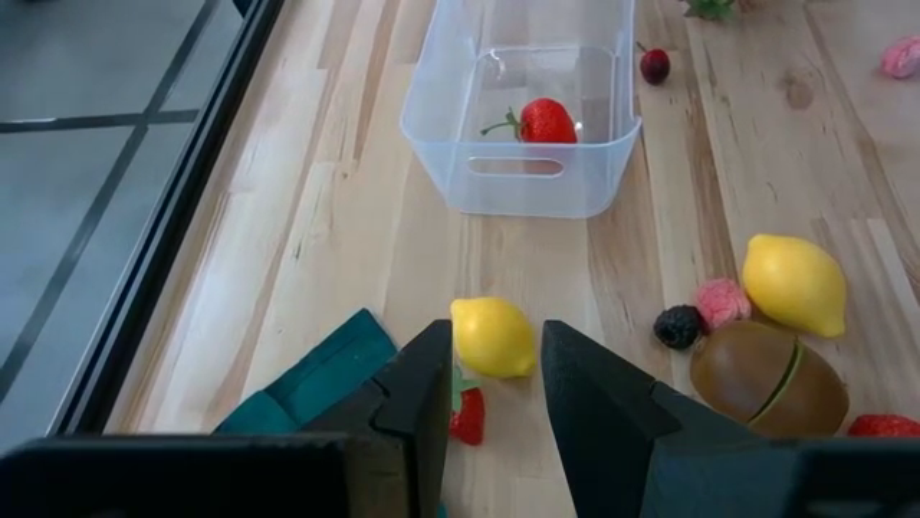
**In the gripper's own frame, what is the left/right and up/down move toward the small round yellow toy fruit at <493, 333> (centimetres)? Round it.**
1 cm right, 7 cm down

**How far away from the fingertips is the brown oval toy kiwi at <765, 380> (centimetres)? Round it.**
About 17 cm

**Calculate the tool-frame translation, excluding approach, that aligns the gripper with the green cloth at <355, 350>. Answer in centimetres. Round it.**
8 cm left, 10 cm down

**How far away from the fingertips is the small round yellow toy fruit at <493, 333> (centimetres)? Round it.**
About 15 cm

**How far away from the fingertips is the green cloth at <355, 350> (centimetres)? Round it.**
About 21 cm

